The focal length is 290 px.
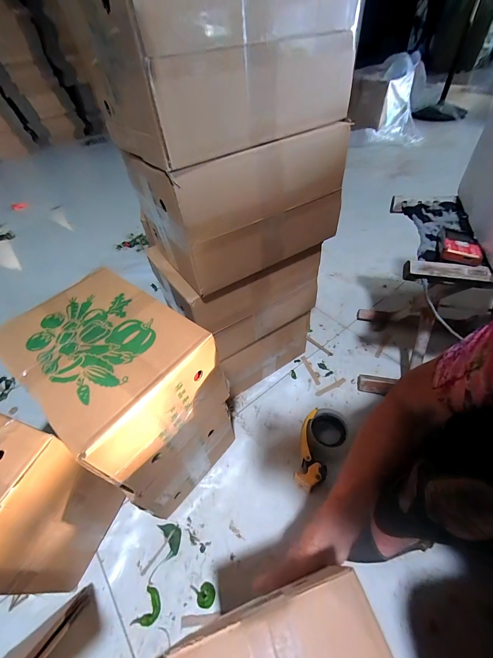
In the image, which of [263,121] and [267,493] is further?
[267,493]

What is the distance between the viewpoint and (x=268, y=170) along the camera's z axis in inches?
15.82

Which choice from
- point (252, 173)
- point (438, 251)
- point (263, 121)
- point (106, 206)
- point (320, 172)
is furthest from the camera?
point (106, 206)

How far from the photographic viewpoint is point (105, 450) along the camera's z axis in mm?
328

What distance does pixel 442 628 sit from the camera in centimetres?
45.7

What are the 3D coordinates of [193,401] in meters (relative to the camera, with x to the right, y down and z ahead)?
(-0.082, 0.112, 0.440)

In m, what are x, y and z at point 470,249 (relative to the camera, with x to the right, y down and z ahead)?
(0.359, -0.127, 0.459)

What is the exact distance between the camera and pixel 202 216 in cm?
37.4

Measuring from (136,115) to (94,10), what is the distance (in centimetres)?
8.9

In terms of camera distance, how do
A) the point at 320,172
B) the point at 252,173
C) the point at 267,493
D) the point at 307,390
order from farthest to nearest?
the point at 307,390 > the point at 267,493 > the point at 320,172 > the point at 252,173

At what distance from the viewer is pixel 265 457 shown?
0.651 metres

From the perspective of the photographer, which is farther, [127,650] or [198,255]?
[127,650]

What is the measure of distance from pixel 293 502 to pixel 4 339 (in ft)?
1.923

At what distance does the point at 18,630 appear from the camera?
1.591ft

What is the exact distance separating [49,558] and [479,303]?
1096 mm

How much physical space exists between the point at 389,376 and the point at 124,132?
78.1 centimetres

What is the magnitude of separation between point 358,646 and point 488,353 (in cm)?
27.5

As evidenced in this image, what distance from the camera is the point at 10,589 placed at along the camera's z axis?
0.400 m

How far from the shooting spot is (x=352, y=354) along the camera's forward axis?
0.828m

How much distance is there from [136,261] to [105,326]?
917mm

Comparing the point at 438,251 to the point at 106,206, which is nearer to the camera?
the point at 438,251

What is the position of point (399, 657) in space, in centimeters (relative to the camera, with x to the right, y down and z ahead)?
(23.9, 51.4, 44.8)

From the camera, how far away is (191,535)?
0.553m
